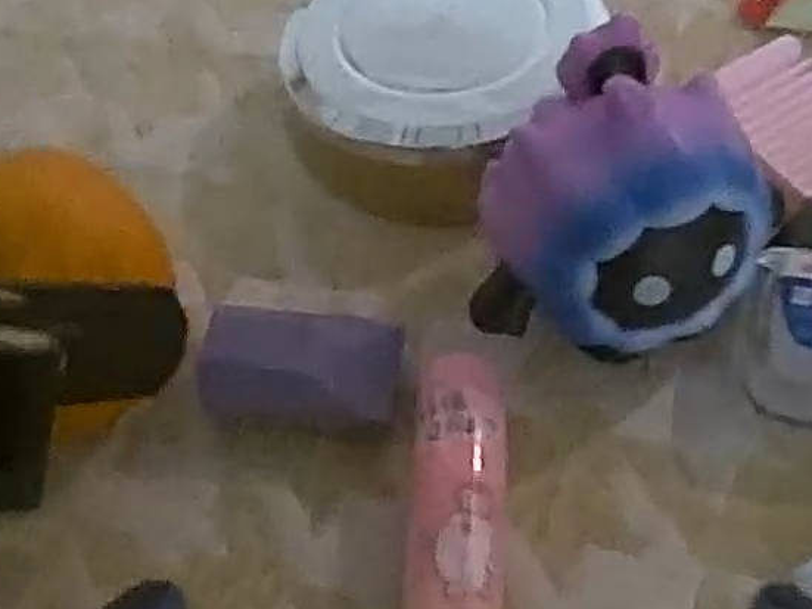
- the purple plush toy at (624, 207) distance to camera: 18.0 cm
- the purple plush toy at (624, 207) width: 5.0 cm
